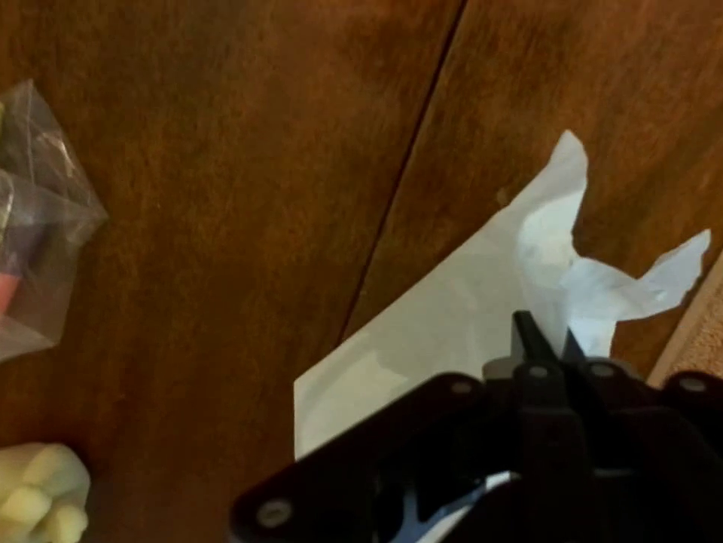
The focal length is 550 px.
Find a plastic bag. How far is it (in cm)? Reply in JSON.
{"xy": [43, 286], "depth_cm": 21.4}
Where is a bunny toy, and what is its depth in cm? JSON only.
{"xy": [21, 490], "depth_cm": 21.8}
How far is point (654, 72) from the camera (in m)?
0.211
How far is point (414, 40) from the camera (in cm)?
20.3
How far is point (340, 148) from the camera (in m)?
0.217
